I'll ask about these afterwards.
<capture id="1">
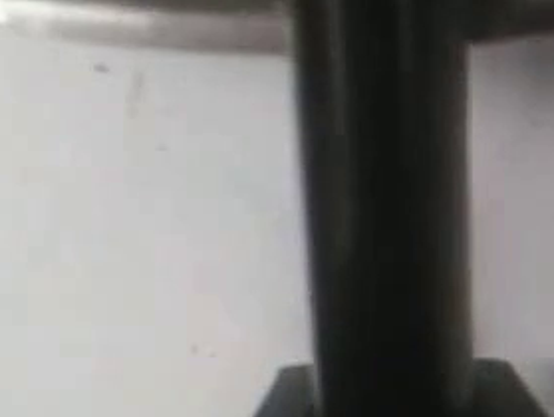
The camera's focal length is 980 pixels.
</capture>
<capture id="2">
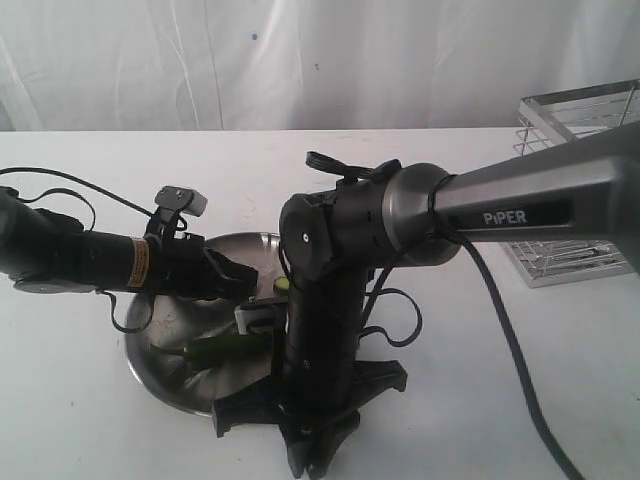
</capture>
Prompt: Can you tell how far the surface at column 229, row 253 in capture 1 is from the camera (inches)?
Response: about 4.7 inches

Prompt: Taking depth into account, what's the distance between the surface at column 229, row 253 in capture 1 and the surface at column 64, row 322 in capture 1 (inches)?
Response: about 1.1 inches

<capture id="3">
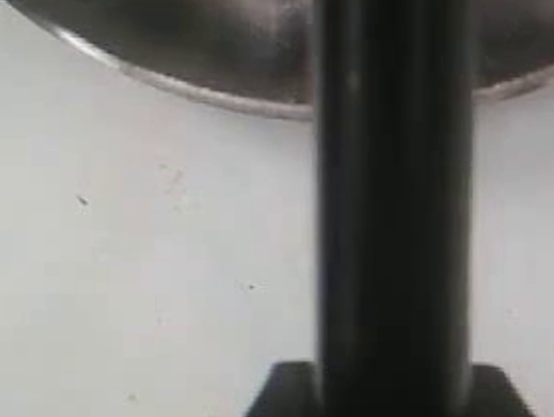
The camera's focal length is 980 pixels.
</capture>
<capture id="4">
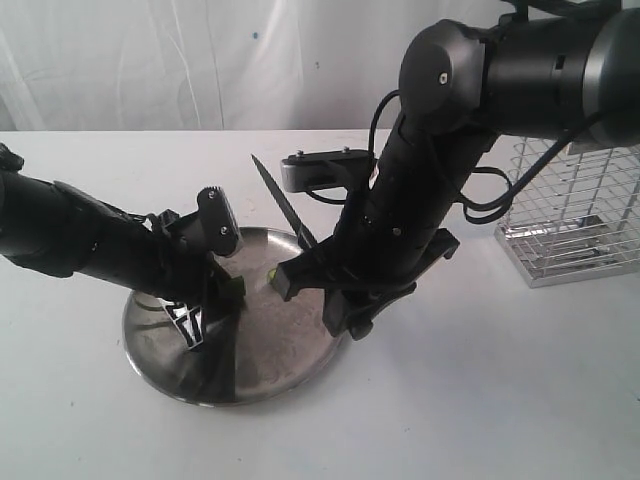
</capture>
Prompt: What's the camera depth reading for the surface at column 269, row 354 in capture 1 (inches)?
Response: about 5.0 inches

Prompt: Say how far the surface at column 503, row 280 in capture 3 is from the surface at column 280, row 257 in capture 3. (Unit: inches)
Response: about 2.2 inches

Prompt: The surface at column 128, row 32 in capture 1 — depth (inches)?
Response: about 4.3 inches

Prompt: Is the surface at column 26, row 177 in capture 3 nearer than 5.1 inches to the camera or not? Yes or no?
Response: no

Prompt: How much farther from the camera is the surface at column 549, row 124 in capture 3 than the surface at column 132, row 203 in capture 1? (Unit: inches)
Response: 3.9 inches

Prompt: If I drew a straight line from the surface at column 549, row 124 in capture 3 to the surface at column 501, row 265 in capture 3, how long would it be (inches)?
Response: about 1.4 inches

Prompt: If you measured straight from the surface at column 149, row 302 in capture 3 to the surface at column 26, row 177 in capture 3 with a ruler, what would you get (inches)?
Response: about 1.8 inches

